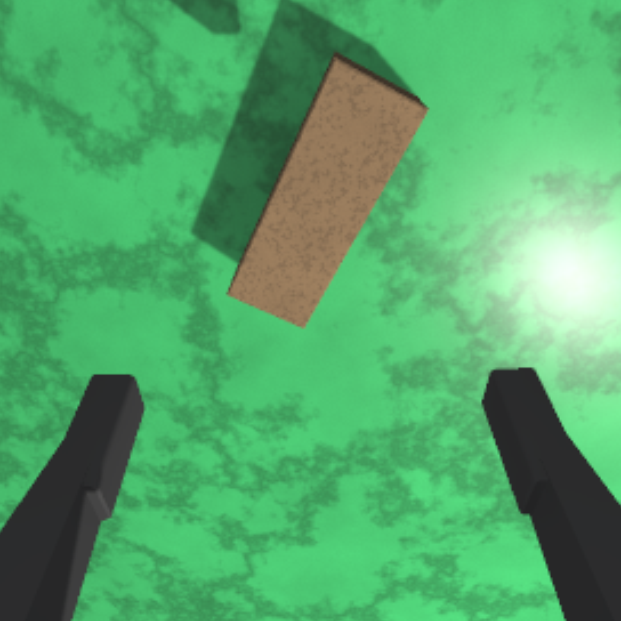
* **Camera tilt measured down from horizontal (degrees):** 61°
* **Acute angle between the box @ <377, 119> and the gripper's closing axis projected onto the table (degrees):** 63°
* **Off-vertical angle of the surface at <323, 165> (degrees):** 90°
